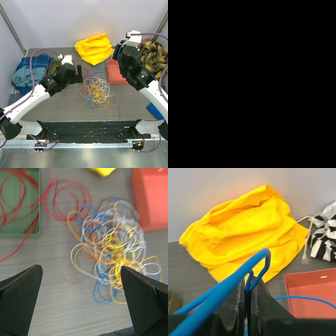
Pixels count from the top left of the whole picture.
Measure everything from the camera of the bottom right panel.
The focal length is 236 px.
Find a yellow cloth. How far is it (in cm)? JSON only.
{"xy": [241, 231], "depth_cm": 57.4}
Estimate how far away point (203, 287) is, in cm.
64.8
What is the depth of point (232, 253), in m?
0.616
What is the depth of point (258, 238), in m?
0.603
